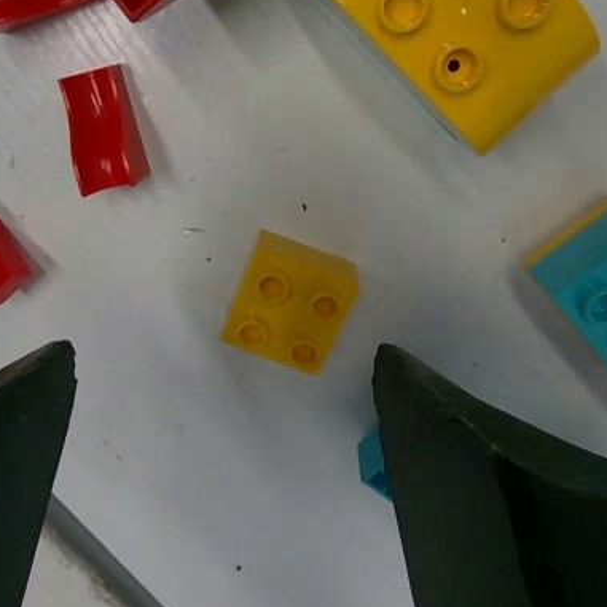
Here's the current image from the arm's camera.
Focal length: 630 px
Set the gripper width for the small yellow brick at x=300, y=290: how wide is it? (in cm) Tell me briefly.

For the small yellow brick at x=300, y=290, the width is 3.1 centimetres.

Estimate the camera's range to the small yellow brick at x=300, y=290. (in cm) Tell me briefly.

The camera is separated from the small yellow brick at x=300, y=290 by 17.6 centimetres.

